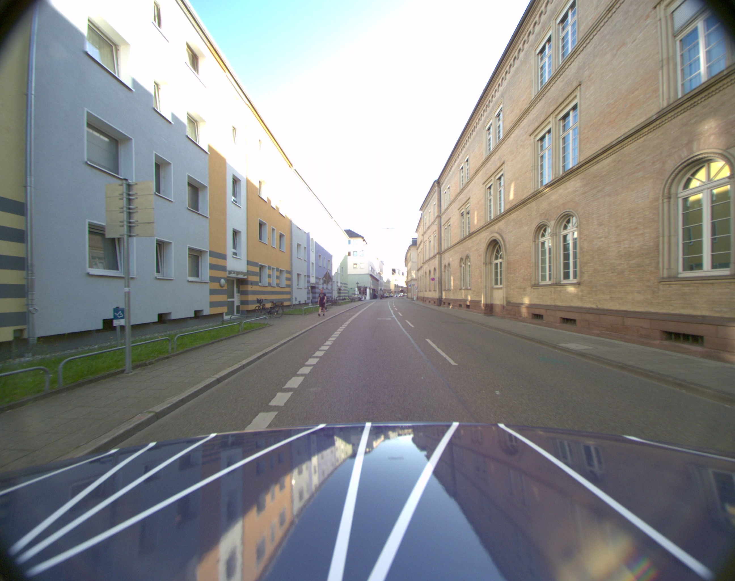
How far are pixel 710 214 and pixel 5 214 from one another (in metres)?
14.6

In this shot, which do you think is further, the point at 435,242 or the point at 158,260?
the point at 435,242

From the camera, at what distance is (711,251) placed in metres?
5.67

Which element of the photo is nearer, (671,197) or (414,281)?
(671,197)

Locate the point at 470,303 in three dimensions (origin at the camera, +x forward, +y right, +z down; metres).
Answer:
(19.74, 7.74, 0.73)

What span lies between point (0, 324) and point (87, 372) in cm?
185

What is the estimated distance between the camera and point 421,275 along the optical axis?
44.5 meters

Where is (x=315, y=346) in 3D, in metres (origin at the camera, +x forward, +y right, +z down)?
(8.19, -1.70, 1.68)

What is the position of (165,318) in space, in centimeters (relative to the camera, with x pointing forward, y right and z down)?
(901, -711, 88)

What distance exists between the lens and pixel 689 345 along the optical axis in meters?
6.05

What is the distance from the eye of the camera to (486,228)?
55.3ft

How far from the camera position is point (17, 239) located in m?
5.19

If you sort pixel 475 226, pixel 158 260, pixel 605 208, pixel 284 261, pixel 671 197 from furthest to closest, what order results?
pixel 284 261 > pixel 475 226 > pixel 158 260 > pixel 605 208 > pixel 671 197

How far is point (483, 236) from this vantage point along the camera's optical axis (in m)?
17.4

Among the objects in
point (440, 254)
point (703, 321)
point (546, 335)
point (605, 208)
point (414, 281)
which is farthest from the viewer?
point (414, 281)

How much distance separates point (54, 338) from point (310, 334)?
6652 mm

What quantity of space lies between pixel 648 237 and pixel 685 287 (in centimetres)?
159

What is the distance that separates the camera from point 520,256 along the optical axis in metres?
12.9

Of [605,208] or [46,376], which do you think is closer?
[46,376]

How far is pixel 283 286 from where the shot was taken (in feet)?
66.7

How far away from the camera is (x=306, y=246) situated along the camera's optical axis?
25.5m

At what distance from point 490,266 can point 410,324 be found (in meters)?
7.76

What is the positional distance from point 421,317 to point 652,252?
11.9 m
